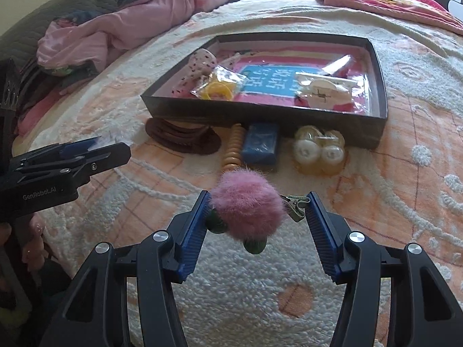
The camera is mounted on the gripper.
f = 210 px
For my depth test, please say which of the pink fluffy clip and the shallow dark box located at 361,130 is the farther object.
=> The shallow dark box sits farther back.
Depth reading at the small blue box located at 259,149?
=> About 0.178 m.
How much is the width of the small blue box located at 259,149?
=> roughly 0.030 m
What is the true 3D distance from the small blue box located at 259,149 to the shallow dark box located at 361,130?
=> It's about 0.093 m.
